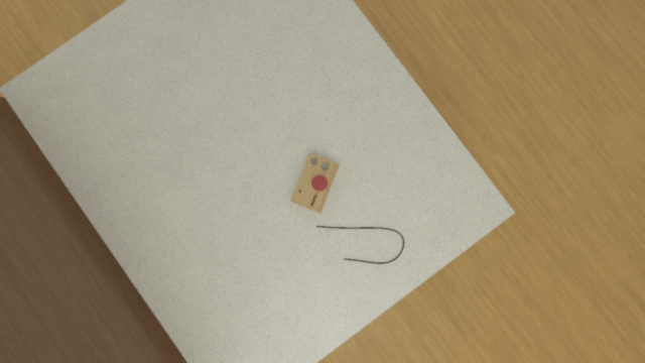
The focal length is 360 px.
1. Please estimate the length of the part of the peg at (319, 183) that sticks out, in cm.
0.8
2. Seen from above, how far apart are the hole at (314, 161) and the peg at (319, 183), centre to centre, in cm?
5.3
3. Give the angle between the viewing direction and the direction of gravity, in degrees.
4
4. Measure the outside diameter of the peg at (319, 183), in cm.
3.8
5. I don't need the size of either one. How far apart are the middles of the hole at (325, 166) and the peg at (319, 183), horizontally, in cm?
4.2
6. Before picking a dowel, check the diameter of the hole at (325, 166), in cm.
2.0
